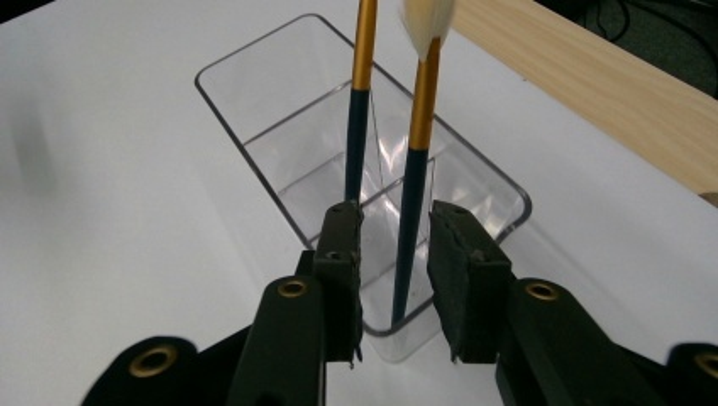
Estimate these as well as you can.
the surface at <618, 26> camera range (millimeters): 1374
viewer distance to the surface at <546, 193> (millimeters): 217
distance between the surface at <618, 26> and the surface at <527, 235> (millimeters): 1623
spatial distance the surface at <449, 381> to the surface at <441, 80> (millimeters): 205
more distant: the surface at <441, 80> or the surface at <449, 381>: surface at <441, 80>
